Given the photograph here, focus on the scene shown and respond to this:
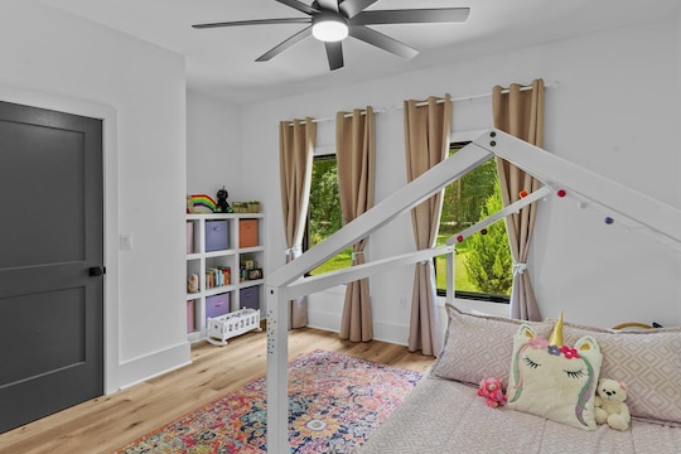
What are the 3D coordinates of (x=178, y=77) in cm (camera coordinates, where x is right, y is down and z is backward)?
(-134, -125, -337)

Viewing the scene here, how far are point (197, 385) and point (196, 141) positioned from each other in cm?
254

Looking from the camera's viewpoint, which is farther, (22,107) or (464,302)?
(464,302)

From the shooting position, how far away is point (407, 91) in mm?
3749

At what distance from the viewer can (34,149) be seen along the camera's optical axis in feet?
8.48

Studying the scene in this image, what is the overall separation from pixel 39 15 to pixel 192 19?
0.91 metres

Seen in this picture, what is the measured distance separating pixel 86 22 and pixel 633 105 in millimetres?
3879

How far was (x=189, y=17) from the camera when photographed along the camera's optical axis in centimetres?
271

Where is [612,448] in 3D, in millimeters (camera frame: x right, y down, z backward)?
(949, 770, -1410)

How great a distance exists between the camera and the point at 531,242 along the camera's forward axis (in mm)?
3199

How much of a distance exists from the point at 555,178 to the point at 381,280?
10.5 feet

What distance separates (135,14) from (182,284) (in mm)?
2060

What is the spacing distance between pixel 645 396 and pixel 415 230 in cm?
224

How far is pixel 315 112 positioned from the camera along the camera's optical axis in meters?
4.34

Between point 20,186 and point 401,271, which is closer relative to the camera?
point 20,186

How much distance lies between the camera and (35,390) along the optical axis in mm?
2644

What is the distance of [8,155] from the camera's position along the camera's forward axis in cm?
248

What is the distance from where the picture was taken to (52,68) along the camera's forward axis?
2651 millimetres

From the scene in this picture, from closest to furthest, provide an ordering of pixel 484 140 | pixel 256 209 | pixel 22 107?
pixel 484 140, pixel 22 107, pixel 256 209

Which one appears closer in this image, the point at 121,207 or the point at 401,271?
the point at 121,207

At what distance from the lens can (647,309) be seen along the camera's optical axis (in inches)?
112

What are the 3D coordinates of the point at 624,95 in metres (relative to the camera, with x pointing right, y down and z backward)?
(2.06, -0.95, -2.83)

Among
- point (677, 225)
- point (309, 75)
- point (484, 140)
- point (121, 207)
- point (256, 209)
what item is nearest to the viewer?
point (677, 225)
